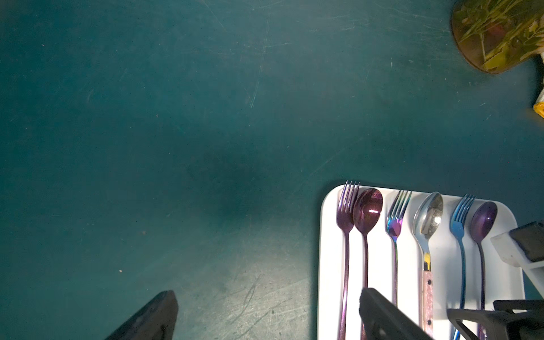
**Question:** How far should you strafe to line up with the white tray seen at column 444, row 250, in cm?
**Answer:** right 24.8 cm

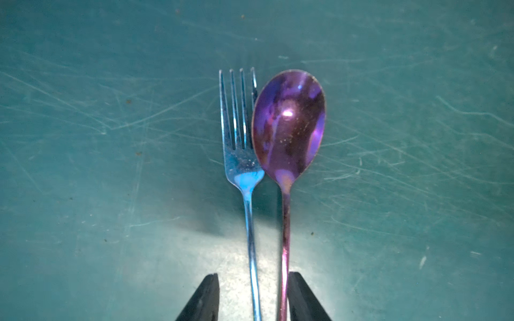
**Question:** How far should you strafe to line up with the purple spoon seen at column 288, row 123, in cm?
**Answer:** right 1.8 cm

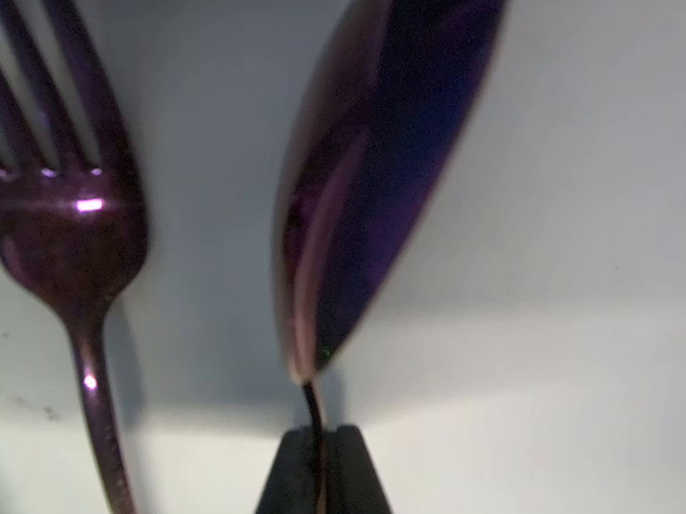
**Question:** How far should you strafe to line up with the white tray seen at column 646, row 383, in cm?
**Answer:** right 7.5 cm

